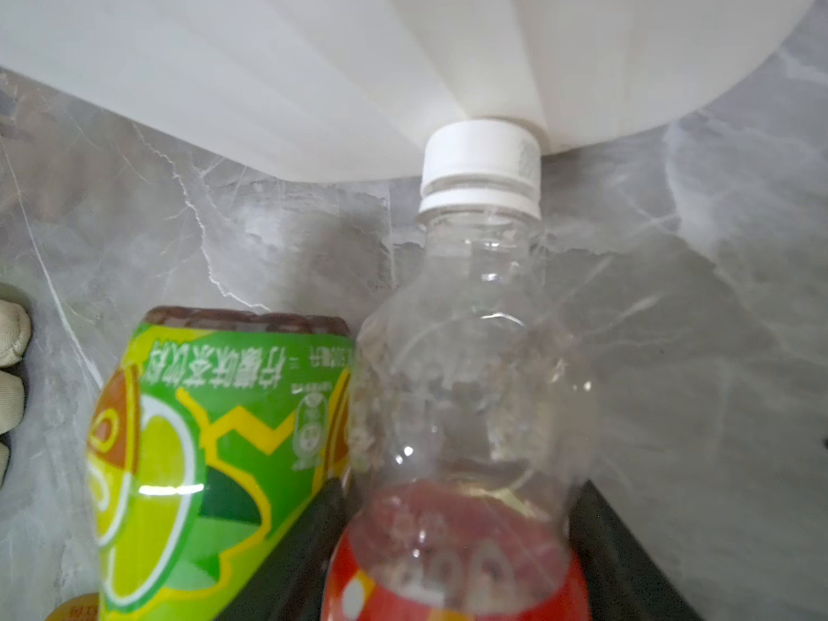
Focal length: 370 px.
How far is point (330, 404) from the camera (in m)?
0.094
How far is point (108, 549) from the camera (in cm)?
8.2
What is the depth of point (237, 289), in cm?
16.7
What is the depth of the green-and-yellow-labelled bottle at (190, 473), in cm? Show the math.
Actual size ~ 5.3 cm
Edge pixels: (86, 469), (327, 480)
Apparent size = sqrt((327 - 86)**2 + (480 - 469)**2) = 241 px
Distance from the camera = focal length * actual size / apparent size = 370 * 5.3 / 241 = 8.1 cm
